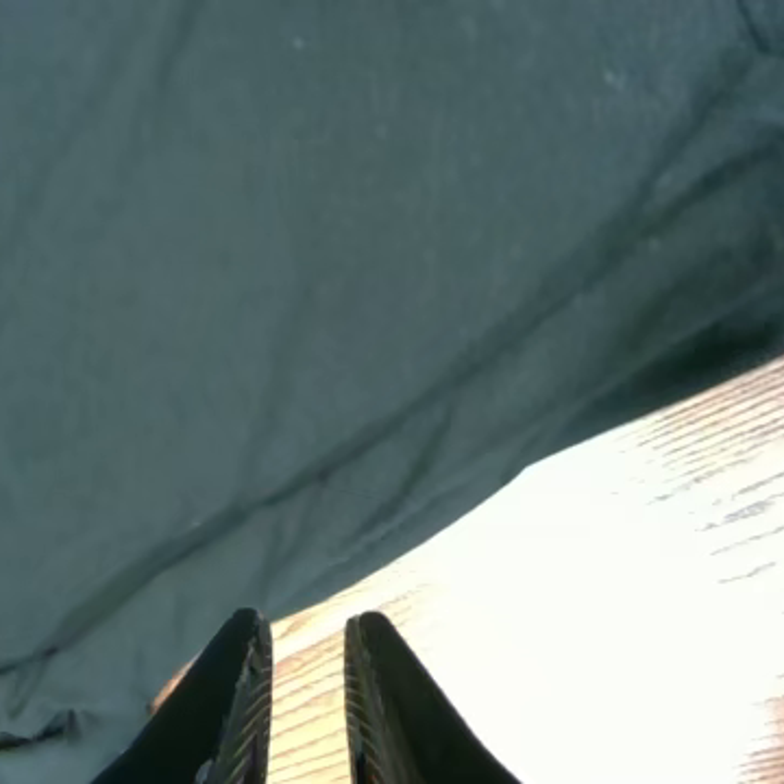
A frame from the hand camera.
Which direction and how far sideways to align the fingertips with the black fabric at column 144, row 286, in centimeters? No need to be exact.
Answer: 7 centimeters left
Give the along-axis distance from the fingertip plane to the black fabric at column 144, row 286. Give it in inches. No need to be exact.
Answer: Roughly 9 inches
